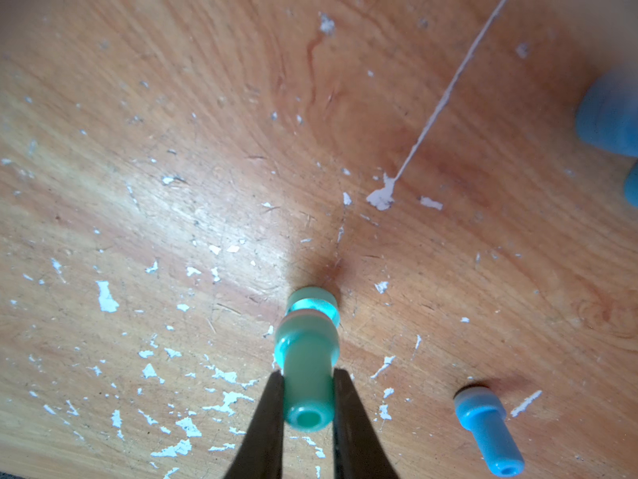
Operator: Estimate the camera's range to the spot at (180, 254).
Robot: 4.7 in
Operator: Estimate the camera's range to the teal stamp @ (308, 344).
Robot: 3.9 in
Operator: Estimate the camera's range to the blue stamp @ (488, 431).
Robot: 6.0 in
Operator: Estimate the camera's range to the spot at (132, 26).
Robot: 3.1 in
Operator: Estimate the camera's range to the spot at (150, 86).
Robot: 3.4 in
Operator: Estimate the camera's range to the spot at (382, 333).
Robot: 5.7 in
